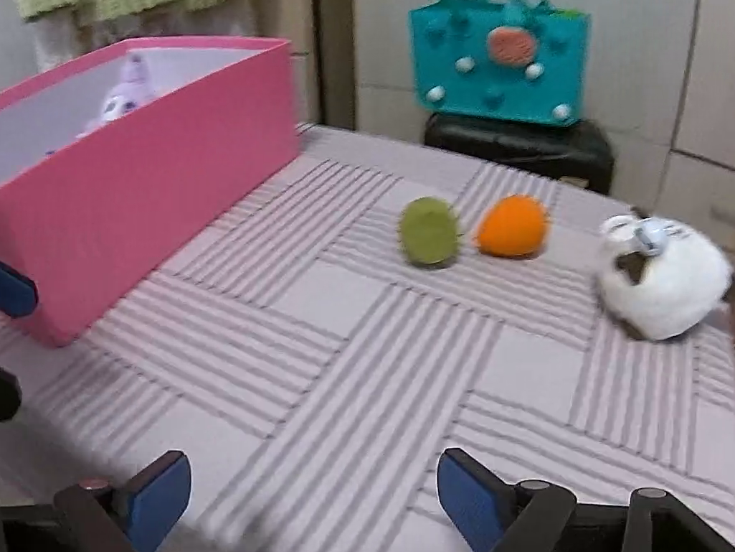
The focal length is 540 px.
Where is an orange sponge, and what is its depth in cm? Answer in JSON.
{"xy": [513, 230], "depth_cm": 32.6}
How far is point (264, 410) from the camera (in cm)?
25.7
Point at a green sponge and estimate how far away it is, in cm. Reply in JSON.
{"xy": [429, 237], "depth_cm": 32.3}
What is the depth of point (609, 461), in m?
0.223
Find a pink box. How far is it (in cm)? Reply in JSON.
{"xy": [87, 214], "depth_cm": 27.8}
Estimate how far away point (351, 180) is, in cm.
42.8
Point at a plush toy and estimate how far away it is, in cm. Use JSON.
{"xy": [661, 276], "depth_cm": 24.7}
